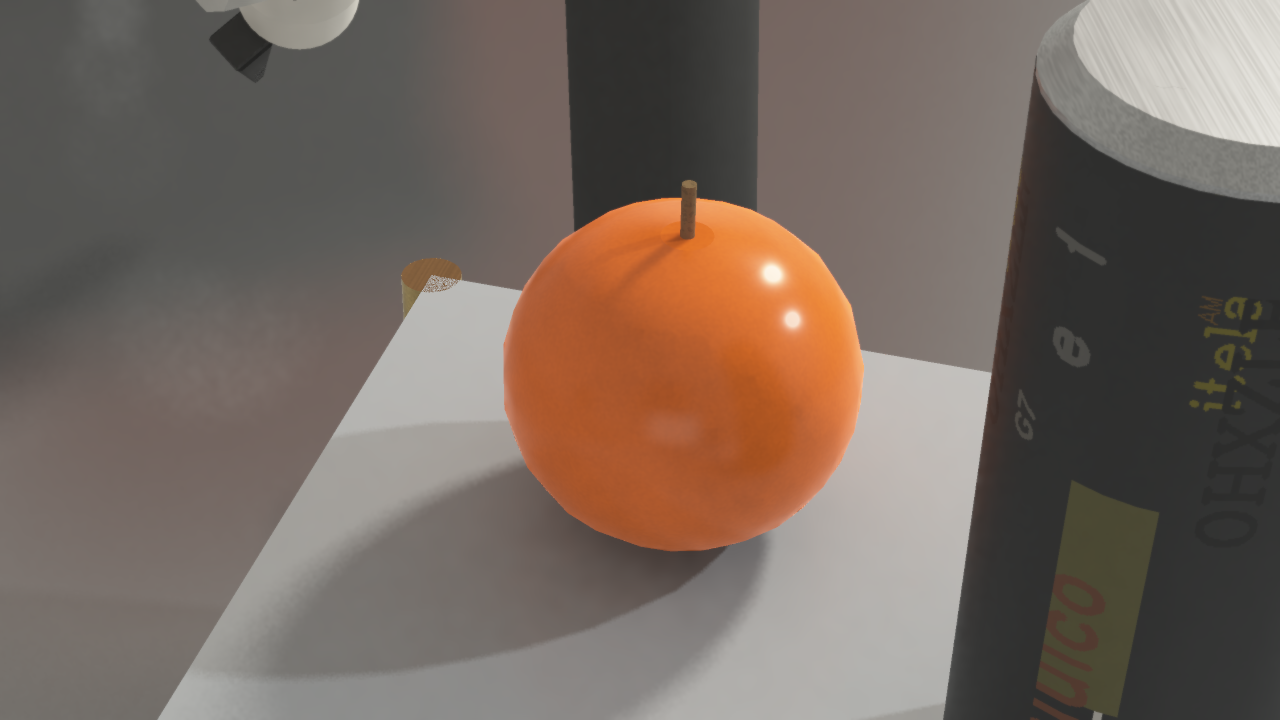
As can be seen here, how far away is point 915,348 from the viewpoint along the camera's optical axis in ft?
4.124

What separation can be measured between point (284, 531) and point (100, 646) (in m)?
0.688

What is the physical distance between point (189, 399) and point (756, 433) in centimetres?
88.0

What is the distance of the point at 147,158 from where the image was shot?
1402 mm

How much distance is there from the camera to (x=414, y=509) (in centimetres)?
40.9

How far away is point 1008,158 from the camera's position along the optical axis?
142.1cm

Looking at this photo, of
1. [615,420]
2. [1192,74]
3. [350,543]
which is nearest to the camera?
[1192,74]

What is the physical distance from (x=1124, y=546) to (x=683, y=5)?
21.15 inches

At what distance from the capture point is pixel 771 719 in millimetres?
368

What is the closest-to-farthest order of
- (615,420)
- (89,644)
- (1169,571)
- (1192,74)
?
1. (1192,74)
2. (1169,571)
3. (615,420)
4. (89,644)

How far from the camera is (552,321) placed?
37.4cm

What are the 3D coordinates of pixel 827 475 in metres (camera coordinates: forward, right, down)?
(0.386, 0.032, 0.020)

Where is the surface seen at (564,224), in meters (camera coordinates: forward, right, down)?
(1.351, -0.045, -0.081)

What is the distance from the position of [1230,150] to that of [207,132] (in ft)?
4.018

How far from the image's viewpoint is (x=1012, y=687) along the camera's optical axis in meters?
0.318

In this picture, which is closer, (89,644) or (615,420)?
(615,420)

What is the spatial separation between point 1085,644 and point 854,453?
0.123 m

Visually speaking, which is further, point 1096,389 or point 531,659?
point 531,659

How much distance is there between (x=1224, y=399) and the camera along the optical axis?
27.4cm

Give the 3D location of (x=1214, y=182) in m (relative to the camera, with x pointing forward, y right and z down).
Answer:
(0.258, 0.066, -0.020)

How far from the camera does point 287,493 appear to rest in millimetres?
1148

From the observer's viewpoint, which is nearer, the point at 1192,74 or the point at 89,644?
the point at 1192,74

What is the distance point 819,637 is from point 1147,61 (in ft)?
0.468
